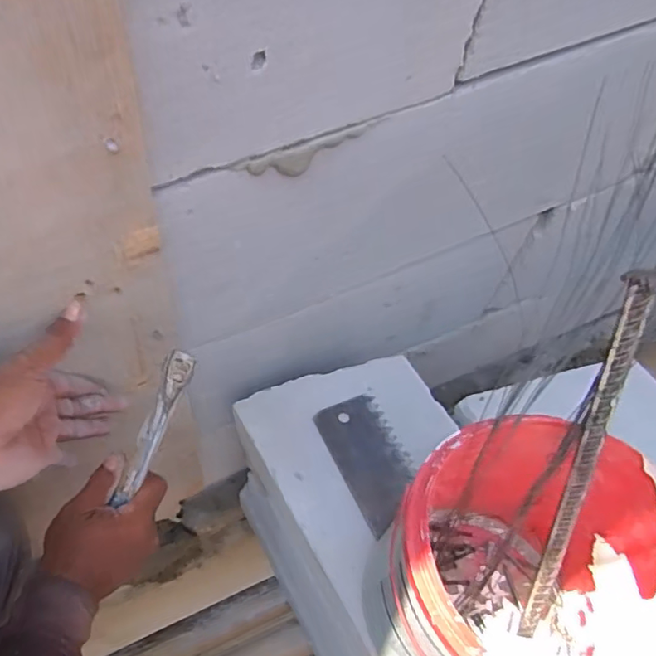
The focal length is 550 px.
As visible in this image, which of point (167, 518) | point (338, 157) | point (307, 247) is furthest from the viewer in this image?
point (167, 518)

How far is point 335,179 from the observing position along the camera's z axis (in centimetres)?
45.1

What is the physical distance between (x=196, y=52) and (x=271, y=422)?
0.358m

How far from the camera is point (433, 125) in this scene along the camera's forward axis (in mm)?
467

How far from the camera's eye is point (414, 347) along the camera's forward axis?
0.794m

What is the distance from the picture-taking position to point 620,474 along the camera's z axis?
406mm

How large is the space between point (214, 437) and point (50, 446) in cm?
31.1

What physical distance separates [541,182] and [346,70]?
31.1 cm

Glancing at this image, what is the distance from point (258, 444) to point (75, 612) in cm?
24.0

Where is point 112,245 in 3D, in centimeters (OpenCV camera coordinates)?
(-15.0, -5.6, 37.0)

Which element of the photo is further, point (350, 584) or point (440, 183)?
point (440, 183)

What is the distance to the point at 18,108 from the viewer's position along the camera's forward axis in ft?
0.897

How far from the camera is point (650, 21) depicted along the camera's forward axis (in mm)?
511

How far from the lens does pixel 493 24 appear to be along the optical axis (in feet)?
1.392

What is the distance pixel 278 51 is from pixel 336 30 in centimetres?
3.8

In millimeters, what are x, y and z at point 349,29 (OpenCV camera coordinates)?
(8, -175, 362)

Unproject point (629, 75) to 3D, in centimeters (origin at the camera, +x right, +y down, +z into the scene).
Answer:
(25.3, -21.1, 55.7)

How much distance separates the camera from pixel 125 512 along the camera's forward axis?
1.329 ft

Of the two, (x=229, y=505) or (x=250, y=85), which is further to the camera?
(x=229, y=505)

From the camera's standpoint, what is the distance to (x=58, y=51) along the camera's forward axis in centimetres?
26.8

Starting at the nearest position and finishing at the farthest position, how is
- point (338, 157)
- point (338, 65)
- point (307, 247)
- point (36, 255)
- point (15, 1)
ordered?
point (15, 1) < point (36, 255) < point (338, 65) < point (338, 157) < point (307, 247)

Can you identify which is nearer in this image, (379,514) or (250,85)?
(250,85)

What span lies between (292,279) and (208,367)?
0.446ft
